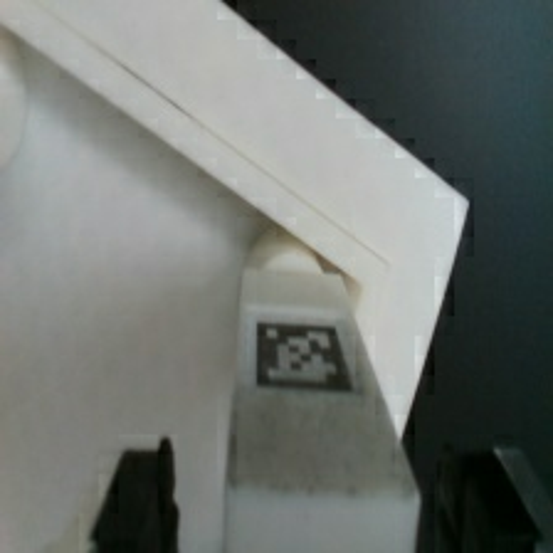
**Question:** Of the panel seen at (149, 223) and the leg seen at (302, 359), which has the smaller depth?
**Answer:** It's the leg.

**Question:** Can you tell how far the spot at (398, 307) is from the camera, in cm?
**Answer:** The camera is 12.9 cm from the spot at (398, 307).

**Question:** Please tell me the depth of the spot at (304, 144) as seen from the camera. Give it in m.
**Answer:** 0.118 m, roughly.

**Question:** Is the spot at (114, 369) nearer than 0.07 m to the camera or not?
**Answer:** no

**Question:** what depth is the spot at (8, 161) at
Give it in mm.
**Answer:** The depth is 136 mm.

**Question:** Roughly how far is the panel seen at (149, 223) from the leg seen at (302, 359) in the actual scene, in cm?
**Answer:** 8.3 cm

